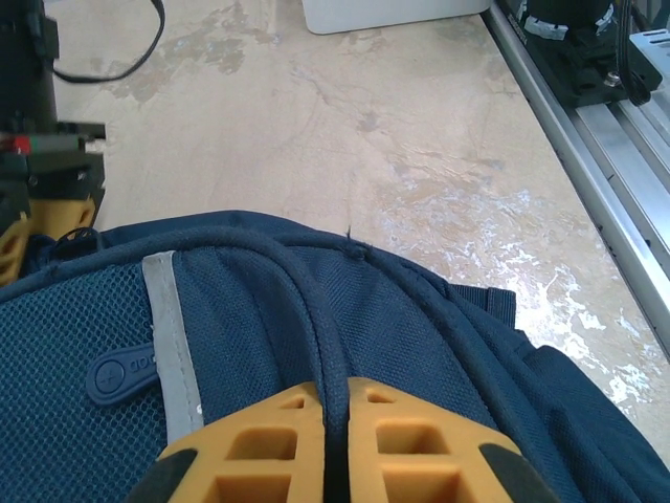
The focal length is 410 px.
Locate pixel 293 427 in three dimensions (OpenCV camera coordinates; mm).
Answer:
(-6, 31, 70)

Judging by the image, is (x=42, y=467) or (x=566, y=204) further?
(x=566, y=204)

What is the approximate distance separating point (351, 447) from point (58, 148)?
196 millimetres

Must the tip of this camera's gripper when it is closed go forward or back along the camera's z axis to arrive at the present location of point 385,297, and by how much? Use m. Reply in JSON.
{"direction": "forward", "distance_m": 0.036}

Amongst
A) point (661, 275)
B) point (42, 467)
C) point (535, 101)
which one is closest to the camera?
point (42, 467)

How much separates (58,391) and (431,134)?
27.3 cm

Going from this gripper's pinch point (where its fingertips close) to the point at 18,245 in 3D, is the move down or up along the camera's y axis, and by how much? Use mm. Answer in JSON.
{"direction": "up", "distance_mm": 36}

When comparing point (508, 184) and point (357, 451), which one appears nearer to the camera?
point (357, 451)

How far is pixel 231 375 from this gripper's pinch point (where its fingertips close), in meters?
0.03

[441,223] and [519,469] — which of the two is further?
[441,223]

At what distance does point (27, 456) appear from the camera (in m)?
0.11

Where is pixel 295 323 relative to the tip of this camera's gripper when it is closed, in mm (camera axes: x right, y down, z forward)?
(-9, -17, 3)

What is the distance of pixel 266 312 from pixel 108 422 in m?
0.05

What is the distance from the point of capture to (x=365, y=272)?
0.456 feet

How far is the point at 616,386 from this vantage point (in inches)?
7.74

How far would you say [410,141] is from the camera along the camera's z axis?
11.89 inches

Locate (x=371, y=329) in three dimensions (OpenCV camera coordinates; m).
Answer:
(0.012, 0.024, 0.120)

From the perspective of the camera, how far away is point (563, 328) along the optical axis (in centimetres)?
21.5

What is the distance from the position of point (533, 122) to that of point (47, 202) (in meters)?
0.32

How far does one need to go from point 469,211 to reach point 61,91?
407 millimetres

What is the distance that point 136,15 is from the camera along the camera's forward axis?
1.532 ft

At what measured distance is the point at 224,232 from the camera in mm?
120

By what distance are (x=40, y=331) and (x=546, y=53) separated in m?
0.37

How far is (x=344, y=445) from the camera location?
72 mm

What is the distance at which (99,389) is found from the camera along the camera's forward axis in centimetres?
11.0

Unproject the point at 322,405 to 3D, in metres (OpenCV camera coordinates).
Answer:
(-0.001, 0.030, 0.077)

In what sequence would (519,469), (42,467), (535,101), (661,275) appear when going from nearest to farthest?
1. (519,469)
2. (42,467)
3. (661,275)
4. (535,101)
